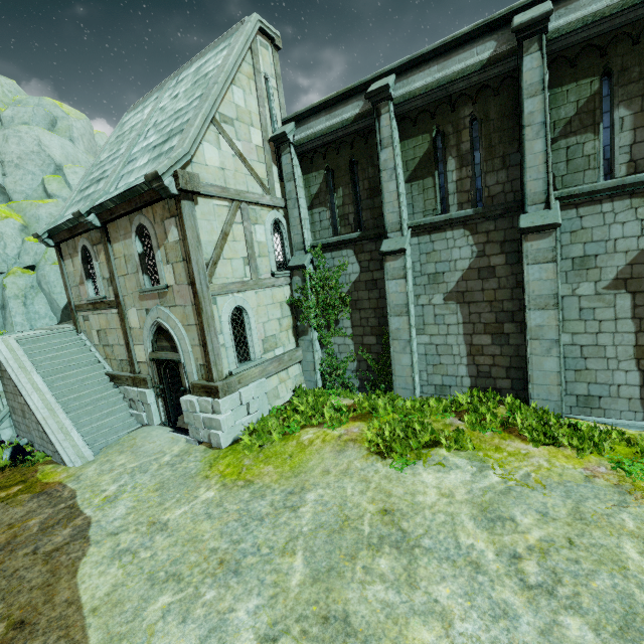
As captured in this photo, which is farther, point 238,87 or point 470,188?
point 238,87

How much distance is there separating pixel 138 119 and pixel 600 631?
1883cm

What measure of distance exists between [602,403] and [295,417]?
8107mm

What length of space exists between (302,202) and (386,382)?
711cm

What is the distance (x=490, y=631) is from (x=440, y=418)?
16.5 feet

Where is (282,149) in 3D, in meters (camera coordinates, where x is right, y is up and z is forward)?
(-1.43, 6.21, 11.59)

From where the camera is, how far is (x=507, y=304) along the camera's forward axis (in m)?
8.89

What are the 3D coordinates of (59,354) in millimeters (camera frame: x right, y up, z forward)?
(-9972, -1244, 12250)

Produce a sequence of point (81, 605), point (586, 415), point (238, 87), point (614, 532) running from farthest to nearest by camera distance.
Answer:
point (238, 87), point (586, 415), point (81, 605), point (614, 532)

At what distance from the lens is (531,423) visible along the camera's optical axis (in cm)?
713

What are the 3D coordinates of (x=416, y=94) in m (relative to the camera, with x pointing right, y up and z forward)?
(2.65, 6.43, 9.08)

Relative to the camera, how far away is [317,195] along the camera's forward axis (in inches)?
459

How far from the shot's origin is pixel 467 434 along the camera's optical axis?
7414 millimetres

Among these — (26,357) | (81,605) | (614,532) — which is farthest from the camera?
(26,357)

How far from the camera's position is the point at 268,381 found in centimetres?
1087

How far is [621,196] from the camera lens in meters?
7.44

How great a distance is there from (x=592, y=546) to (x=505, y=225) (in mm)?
7233

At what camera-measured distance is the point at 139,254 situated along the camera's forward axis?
396 inches

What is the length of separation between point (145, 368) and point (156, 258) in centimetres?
410

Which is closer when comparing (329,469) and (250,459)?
(329,469)

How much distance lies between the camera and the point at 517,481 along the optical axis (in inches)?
235

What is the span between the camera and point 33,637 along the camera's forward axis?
463 cm

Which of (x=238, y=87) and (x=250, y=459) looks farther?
(x=238, y=87)
